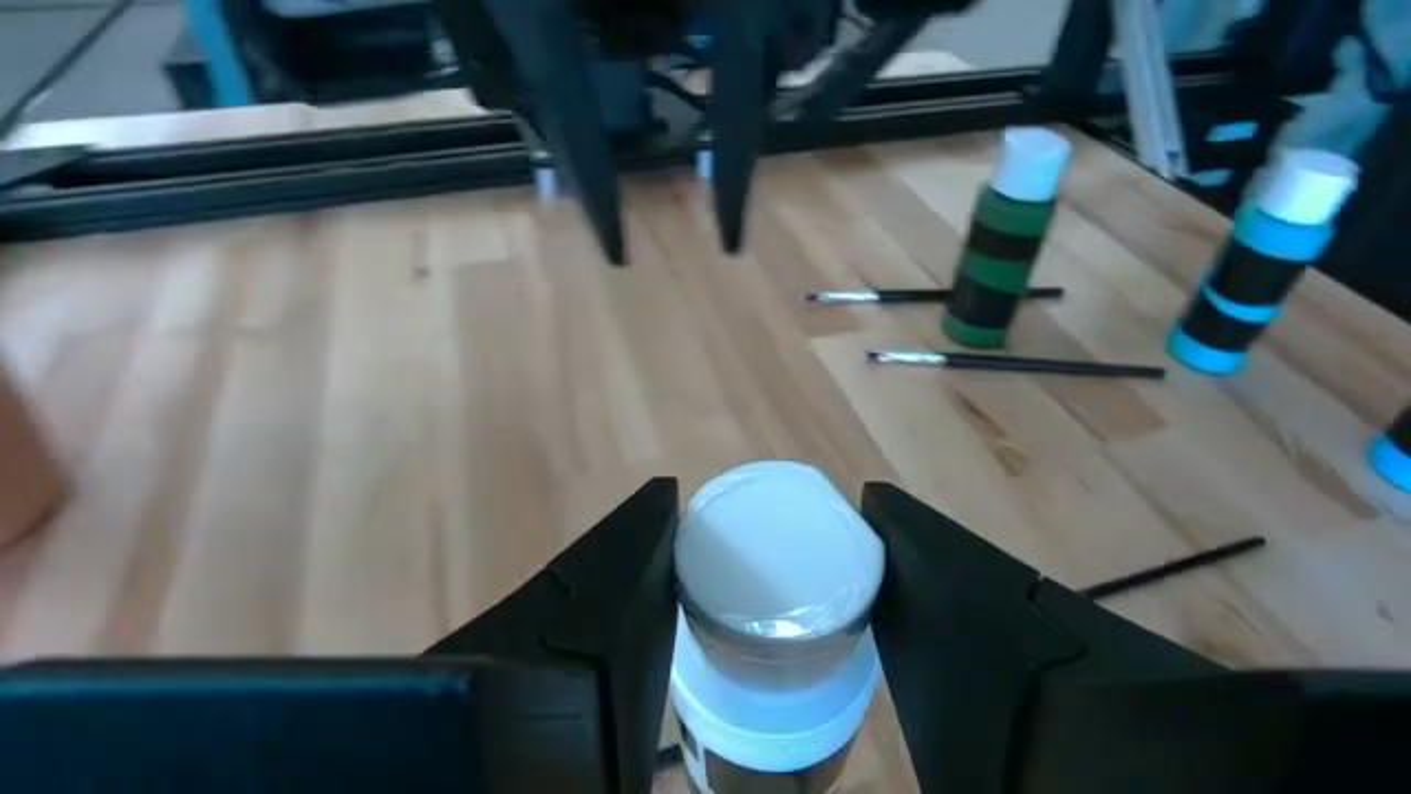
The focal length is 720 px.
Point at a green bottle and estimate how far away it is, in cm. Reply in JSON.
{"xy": [1017, 201], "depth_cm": 30.1}
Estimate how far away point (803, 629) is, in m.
0.084
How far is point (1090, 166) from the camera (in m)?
0.507
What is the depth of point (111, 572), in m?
0.246
